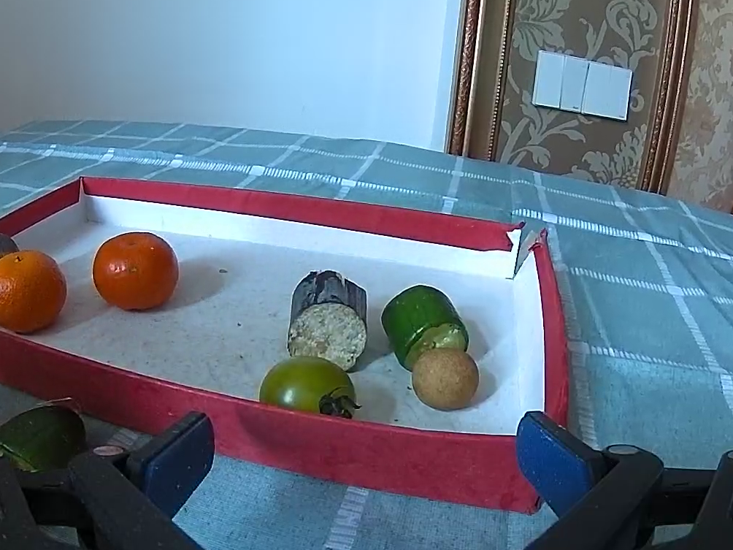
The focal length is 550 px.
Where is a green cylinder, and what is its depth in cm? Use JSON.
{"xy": [421, 325], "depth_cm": 22.6}
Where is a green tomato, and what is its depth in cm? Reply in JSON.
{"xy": [308, 385], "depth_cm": 18.3}
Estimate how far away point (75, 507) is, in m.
0.077
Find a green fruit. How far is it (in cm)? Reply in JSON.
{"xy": [40, 438], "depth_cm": 14.9}
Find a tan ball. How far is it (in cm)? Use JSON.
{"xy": [445, 377], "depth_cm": 20.8}
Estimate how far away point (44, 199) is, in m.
0.317
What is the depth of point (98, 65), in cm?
80.3
